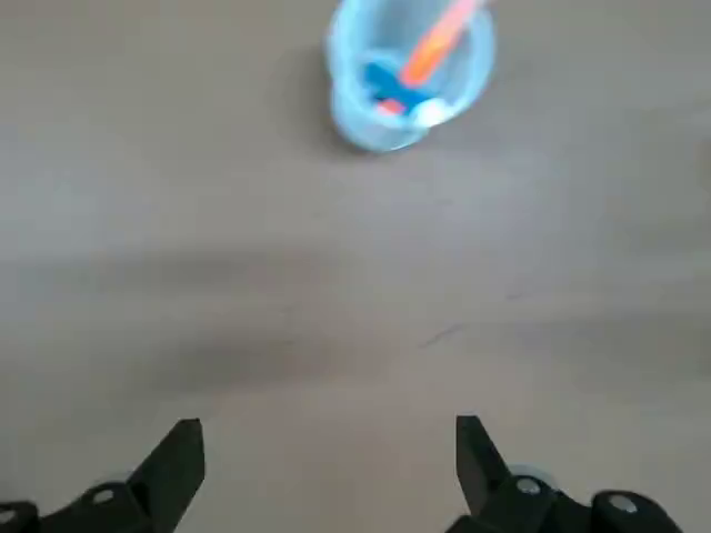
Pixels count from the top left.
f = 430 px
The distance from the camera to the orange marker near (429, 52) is 0.26 metres.
